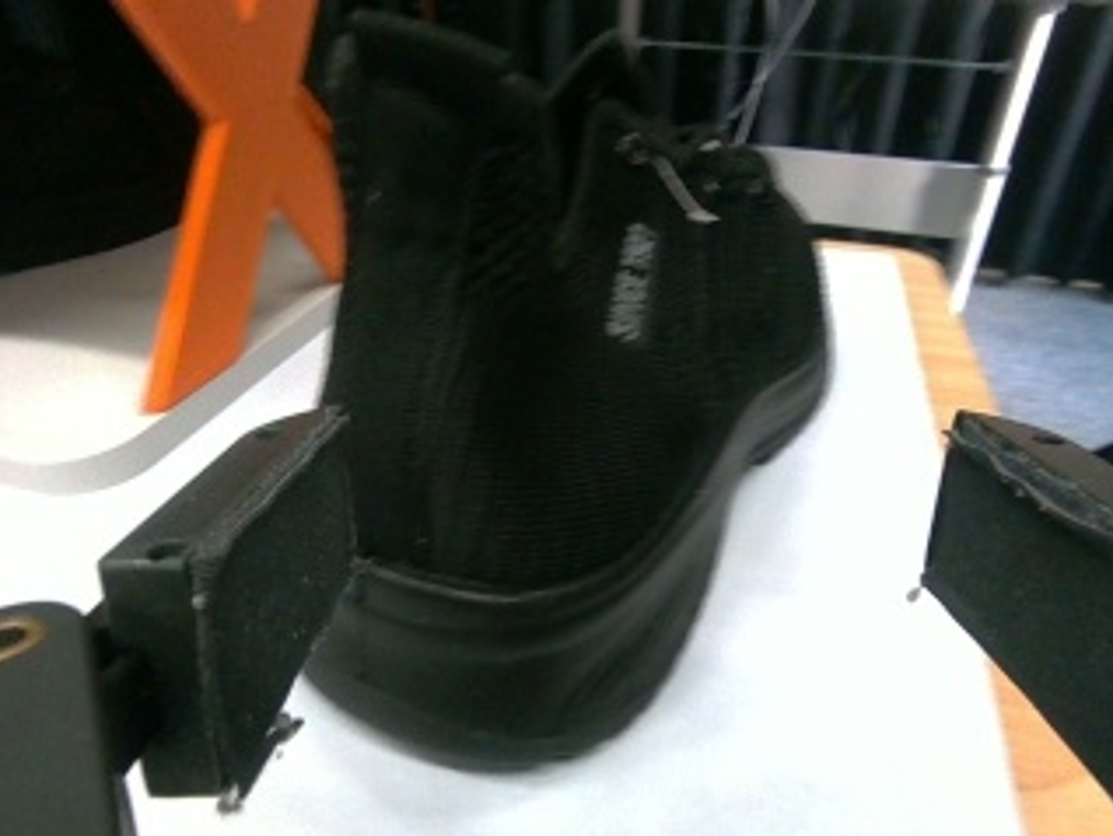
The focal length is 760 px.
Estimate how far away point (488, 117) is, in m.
0.108
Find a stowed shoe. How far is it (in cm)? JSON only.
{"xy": [579, 365], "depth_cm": 15.0}
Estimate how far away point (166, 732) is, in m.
0.065
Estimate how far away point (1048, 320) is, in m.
1.831
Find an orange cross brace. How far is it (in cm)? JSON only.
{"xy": [229, 43], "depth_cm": 22.6}
